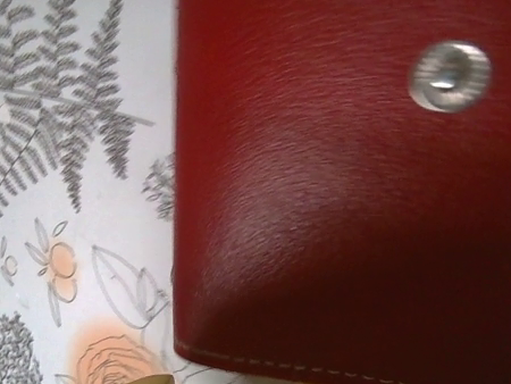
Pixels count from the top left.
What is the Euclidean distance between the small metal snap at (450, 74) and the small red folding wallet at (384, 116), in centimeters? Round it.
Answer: 1
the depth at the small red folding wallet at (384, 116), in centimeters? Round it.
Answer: 7
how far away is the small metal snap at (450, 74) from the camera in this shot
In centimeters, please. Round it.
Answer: 6
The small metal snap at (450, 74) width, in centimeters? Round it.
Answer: 1
